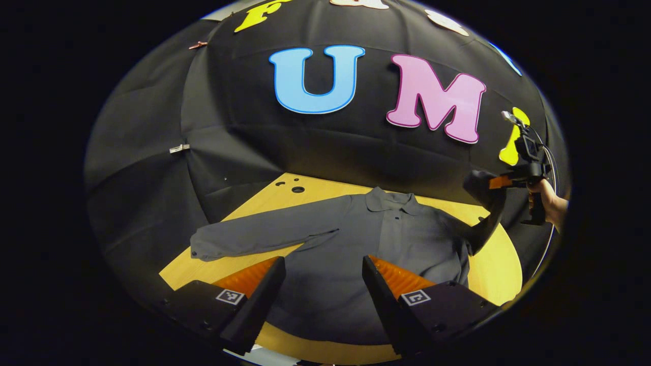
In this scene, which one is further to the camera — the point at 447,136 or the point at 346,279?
the point at 447,136

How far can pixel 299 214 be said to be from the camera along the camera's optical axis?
20.31 inches

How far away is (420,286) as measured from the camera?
8.2cm

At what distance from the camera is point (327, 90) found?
0.451m

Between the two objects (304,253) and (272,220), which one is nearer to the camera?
(304,253)

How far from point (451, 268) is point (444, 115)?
0.517 m

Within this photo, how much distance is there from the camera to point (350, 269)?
327 millimetres

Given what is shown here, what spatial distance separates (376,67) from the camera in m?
0.354

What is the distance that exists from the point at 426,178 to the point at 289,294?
0.646 metres

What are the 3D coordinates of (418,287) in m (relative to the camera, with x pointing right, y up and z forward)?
(0.066, -0.081, 0.080)

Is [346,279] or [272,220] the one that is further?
[272,220]

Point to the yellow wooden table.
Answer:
(496, 269)

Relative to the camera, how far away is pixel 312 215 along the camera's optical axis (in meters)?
0.518

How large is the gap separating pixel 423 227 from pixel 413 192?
0.770 ft

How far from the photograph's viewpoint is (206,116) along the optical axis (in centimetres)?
55.5

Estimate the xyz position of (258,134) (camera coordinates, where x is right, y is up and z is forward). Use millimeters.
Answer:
(-300, 269, 654)

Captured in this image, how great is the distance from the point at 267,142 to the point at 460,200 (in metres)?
0.949

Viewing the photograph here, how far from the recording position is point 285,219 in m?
0.493
